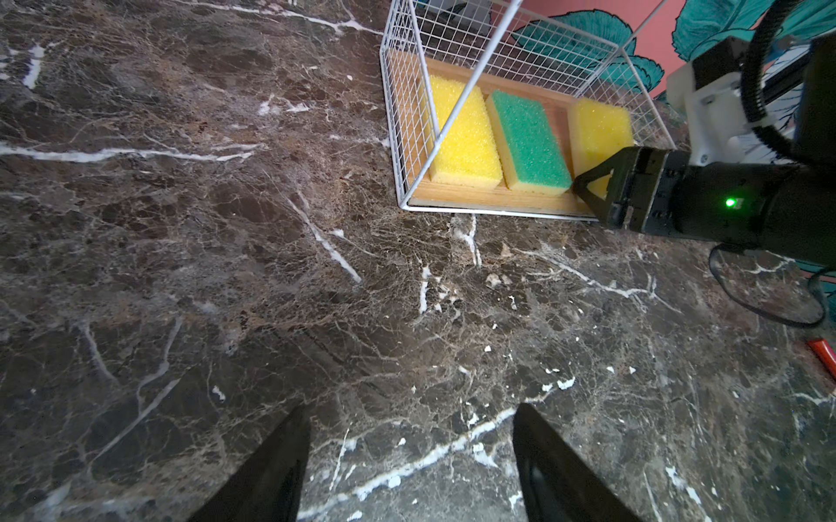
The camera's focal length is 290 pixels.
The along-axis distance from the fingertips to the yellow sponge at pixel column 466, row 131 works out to 0.253 m.
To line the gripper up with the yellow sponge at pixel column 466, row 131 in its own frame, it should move 0.061 m right and 0.057 m up.
